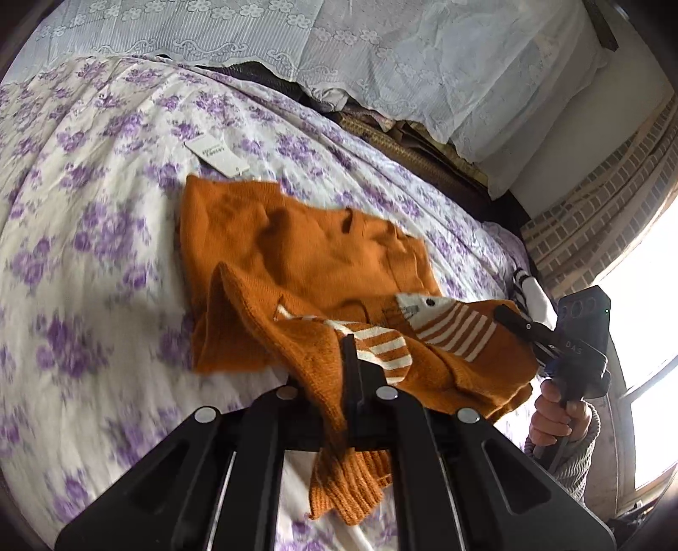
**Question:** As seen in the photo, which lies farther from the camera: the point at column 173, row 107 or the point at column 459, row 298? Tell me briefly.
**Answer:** That's the point at column 459, row 298.

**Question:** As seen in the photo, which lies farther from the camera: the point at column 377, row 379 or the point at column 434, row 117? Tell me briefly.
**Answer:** That's the point at column 434, row 117.

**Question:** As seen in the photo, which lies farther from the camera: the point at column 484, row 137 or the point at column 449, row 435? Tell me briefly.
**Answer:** That's the point at column 484, row 137.

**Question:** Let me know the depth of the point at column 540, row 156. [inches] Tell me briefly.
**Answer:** Depth: 27.7 inches.

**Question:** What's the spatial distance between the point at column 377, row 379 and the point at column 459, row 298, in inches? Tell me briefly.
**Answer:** About 14.4 inches apart.

